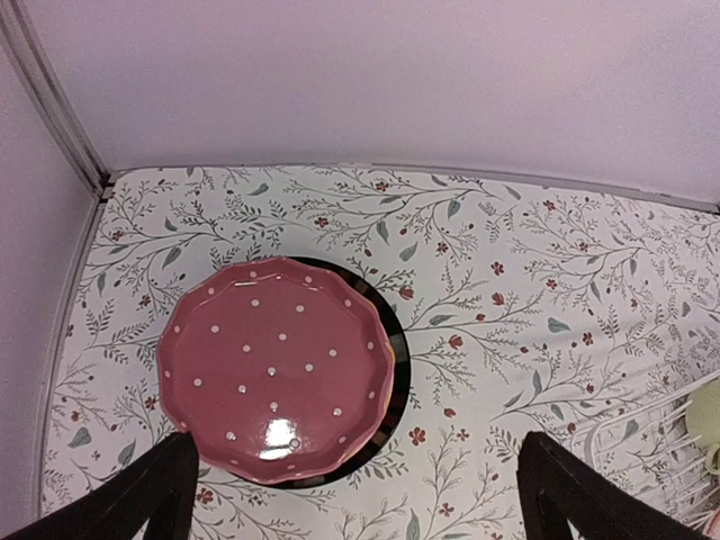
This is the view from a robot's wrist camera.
Question: Would the dark-rimmed plate at column 401, row 360 remain out ahead of the end effector after it moves 100 millimetres forward? Return a boolean.
Answer: true

Question: The dark-rimmed plate at column 401, row 360 is on the left or the right of the end effector?
Answer: right

